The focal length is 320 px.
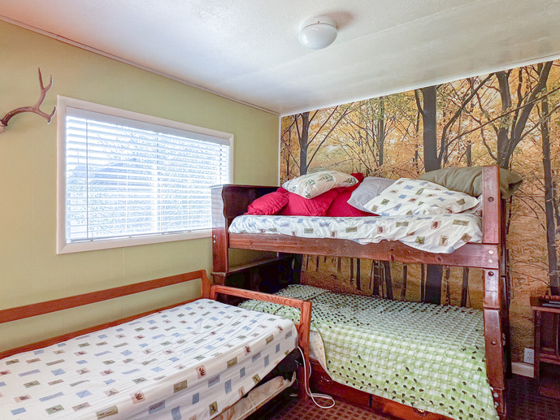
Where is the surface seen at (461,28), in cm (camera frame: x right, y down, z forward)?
(114, -116, 209)

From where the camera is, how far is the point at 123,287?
232cm

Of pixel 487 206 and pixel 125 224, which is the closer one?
pixel 487 206

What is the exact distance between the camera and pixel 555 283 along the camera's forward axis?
2673 millimetres

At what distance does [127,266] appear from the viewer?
7.87 ft

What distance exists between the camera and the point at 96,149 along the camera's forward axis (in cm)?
222

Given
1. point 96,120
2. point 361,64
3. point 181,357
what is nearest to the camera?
point 181,357

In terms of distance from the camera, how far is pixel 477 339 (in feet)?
7.08

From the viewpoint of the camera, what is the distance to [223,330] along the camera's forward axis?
2188 millimetres

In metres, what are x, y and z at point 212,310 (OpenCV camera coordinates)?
(-0.55, 0.79, 2.55)

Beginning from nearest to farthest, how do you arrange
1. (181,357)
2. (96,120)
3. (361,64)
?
(181,357) → (96,120) → (361,64)

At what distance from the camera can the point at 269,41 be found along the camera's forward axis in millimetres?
2194

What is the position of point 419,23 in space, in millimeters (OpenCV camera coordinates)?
(846, -1151, 2009)

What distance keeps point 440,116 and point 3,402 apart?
11.8ft

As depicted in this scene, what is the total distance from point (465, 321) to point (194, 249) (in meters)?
2.27

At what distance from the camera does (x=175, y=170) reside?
2.80m

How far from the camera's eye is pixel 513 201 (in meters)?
2.80

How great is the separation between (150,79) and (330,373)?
8.77 ft

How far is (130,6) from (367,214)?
2.09 m

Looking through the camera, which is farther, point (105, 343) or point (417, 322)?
point (417, 322)

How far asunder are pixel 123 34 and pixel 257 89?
4.60 ft

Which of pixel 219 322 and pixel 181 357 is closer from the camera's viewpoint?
pixel 181 357

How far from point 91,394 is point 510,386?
295 cm
